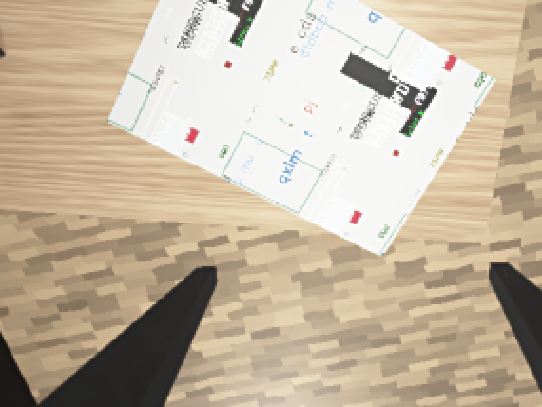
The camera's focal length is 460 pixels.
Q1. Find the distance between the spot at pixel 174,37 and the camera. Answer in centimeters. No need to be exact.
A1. 41 centimeters

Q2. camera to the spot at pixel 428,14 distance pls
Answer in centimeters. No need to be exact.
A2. 36 centimeters

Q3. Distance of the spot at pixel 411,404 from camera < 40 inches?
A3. yes

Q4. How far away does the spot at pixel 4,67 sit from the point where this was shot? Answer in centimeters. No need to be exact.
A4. 46 centimeters

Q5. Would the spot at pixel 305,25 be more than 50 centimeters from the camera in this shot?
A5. no

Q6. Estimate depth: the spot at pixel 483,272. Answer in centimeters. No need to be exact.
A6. 47 centimeters

